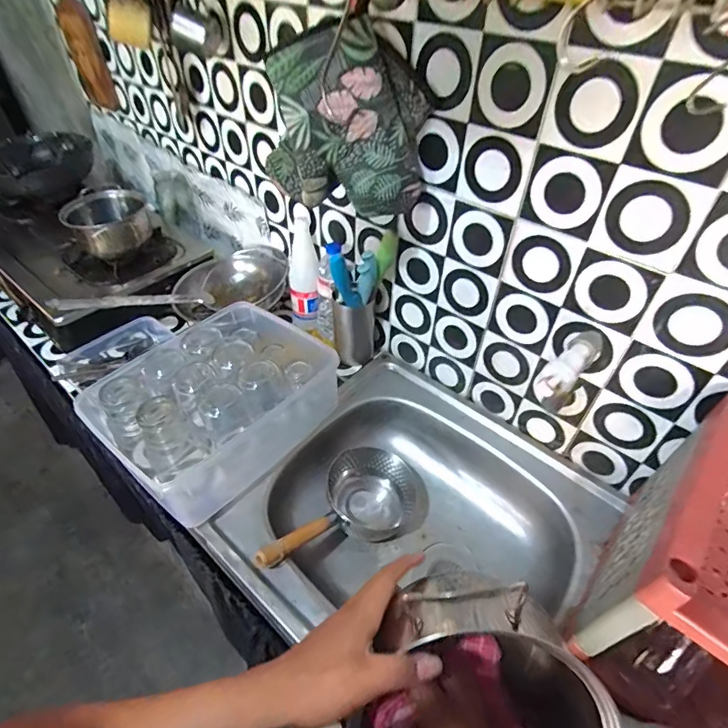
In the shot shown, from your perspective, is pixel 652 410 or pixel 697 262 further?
pixel 652 410

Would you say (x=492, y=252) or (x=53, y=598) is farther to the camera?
(x=53, y=598)

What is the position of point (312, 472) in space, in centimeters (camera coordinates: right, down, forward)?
(-9.9, 20.6, 84.0)

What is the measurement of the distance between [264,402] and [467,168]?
0.515 metres

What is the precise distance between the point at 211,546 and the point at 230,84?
2.958 ft

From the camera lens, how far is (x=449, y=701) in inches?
13.99

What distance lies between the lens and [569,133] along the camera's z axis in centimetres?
51.6

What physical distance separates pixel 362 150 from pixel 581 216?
303 mm

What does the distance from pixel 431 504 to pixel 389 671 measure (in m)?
0.579

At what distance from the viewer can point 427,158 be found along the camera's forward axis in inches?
26.11

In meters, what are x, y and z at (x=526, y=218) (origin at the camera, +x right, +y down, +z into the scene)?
(0.224, -0.201, 0.610)

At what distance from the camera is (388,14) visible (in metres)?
0.592

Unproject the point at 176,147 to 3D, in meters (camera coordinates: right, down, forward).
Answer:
(-0.503, -0.582, 1.186)

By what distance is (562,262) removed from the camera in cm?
60.8

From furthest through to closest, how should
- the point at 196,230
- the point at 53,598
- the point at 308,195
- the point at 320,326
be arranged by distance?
the point at 53,598 > the point at 196,230 > the point at 320,326 > the point at 308,195

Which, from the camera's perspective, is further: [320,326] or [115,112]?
[115,112]

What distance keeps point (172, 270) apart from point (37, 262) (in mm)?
310

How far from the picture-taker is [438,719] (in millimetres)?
343

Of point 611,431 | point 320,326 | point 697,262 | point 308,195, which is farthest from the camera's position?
point 320,326

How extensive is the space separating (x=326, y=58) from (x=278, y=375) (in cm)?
48.3

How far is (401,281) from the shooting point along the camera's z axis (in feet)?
2.753

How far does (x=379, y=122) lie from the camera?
0.595 m

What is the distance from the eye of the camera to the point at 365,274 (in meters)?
0.816
